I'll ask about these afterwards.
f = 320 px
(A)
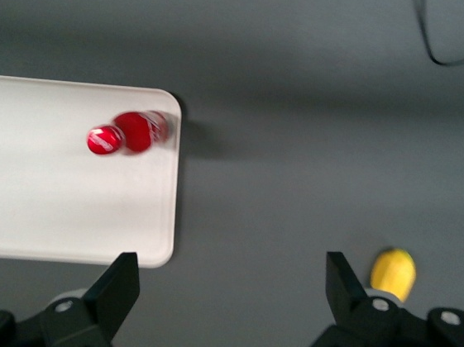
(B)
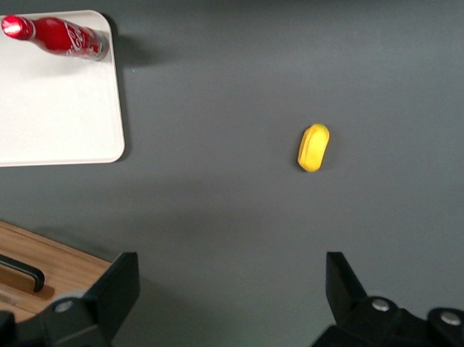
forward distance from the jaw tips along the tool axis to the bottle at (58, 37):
12 inches
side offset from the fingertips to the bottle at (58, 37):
Left 10 inches
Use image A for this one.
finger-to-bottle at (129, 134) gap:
9 inches
